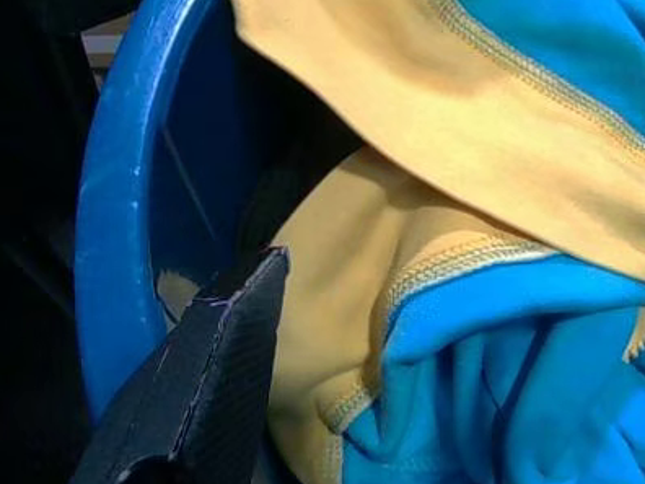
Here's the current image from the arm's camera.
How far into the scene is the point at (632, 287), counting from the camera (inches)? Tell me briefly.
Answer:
The point at (632, 287) lies at roughly 6.9 in from the camera.
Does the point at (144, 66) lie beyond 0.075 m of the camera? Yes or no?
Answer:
yes
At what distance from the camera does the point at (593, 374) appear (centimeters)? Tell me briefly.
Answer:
From where the picture was taken, the point at (593, 374) is about 17.9 cm away.
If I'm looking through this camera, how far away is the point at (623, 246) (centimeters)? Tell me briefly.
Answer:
In this image, the depth of the point at (623, 246) is roughly 17.8 cm.
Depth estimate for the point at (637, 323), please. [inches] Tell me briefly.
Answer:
Seen from the camera, the point at (637, 323) lies at a depth of 7.3 in.
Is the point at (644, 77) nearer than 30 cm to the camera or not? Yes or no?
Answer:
yes
